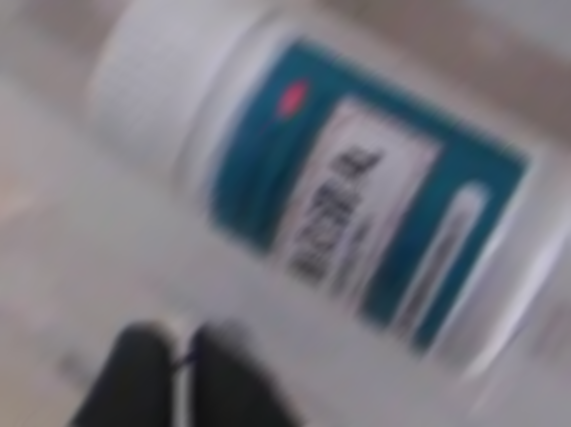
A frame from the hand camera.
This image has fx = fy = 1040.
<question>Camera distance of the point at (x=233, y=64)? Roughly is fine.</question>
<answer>Its depth is about 0.20 meters.</answer>
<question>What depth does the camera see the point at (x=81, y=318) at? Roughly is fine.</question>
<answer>It's roughly 0.34 meters from the lens.</answer>
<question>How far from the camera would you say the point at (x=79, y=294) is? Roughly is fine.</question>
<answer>That's 0.34 meters.</answer>
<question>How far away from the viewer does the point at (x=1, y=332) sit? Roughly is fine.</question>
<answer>Somewhere near 0.34 meters.</answer>
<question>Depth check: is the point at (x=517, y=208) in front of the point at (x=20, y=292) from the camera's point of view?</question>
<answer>Yep</answer>
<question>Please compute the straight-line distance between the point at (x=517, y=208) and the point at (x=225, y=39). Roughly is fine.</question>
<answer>Estimated: 0.06 meters.</answer>
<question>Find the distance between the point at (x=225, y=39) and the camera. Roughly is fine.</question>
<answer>Somewhere near 0.20 meters.</answer>
